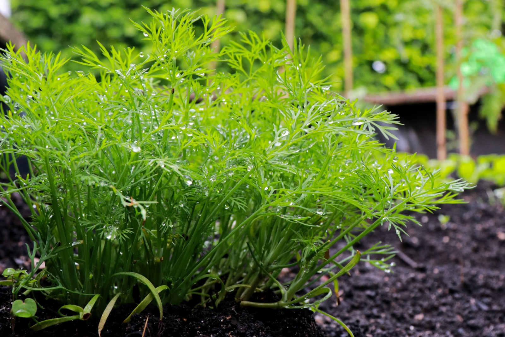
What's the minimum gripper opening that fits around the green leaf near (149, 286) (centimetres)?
0.4 cm
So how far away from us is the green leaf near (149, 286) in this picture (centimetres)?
44.0 cm
